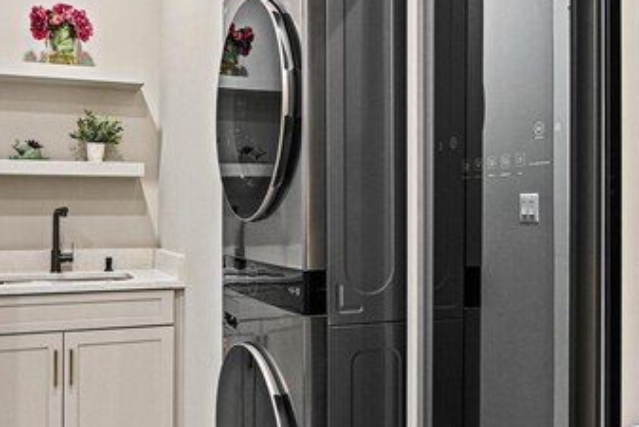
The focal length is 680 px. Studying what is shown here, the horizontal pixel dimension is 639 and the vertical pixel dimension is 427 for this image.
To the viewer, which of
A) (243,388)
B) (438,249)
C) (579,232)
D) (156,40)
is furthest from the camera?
(156,40)

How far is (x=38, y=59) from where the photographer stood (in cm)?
334

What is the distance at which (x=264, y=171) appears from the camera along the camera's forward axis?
166cm

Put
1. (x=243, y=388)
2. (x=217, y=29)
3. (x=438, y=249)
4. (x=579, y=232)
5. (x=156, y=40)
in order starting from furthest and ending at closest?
1. (x=156, y=40)
2. (x=217, y=29)
3. (x=243, y=388)
4. (x=438, y=249)
5. (x=579, y=232)

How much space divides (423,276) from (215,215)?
1165mm

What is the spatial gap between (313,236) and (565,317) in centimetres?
57

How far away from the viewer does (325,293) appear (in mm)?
1494

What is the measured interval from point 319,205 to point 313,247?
9cm

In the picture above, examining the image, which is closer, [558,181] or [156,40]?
[558,181]

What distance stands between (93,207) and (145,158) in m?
0.37

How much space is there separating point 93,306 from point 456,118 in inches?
79.4

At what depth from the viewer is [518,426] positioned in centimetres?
120

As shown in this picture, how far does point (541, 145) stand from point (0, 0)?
303cm

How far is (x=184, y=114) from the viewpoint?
290 centimetres

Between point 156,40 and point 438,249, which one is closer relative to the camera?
point 438,249

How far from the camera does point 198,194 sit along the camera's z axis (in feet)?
8.75

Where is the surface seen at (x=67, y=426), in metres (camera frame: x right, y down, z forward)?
(-1.07, 0.90, 2.83)

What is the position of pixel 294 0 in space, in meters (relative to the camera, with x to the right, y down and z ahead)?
(-0.06, -0.48, 1.55)

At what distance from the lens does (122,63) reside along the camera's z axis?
11.5 ft

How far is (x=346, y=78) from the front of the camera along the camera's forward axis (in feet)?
4.99

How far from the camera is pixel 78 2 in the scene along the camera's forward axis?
345 centimetres

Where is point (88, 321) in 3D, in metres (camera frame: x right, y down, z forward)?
(-0.99, 0.46, 2.87)

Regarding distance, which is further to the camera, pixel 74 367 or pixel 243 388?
pixel 74 367
